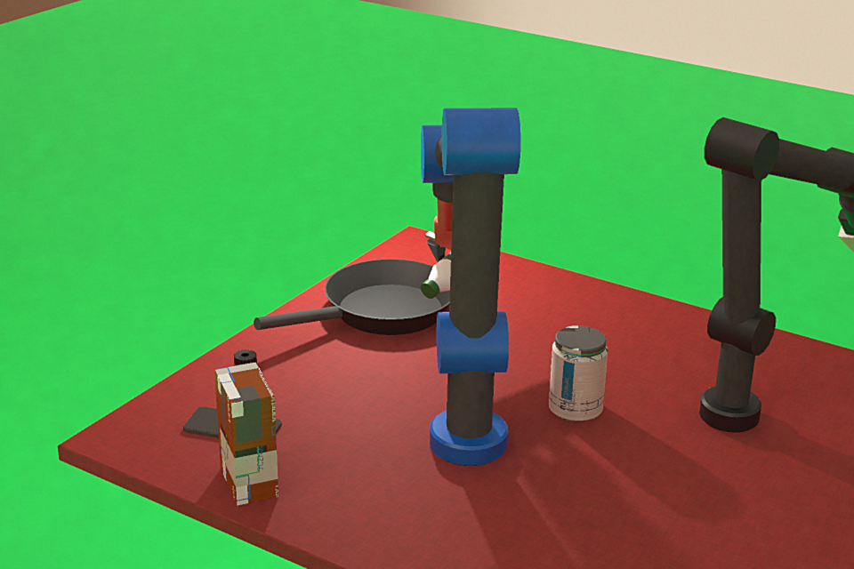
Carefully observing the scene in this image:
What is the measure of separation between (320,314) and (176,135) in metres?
3.508

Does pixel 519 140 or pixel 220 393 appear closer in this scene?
pixel 519 140

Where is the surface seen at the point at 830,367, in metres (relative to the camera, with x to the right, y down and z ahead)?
(0.688, 0.142, 2.340)

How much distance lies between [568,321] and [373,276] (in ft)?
1.249

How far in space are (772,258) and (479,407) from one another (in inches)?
115.81

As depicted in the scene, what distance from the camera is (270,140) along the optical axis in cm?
568.0

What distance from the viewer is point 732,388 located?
2137mm

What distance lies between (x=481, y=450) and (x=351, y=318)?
1.518 feet

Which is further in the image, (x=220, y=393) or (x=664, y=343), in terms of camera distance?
(x=664, y=343)

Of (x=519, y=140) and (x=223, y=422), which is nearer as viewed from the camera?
(x=519, y=140)

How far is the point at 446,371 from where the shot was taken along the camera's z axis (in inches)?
79.03

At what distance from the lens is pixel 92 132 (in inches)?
225.58

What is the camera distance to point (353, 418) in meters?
2.174

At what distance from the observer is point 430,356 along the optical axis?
2.354 metres

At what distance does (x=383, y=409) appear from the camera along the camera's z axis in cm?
219.9

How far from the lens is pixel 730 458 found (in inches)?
82.28

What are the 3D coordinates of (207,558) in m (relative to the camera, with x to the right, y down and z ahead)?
(-0.517, 0.647, 3.236)
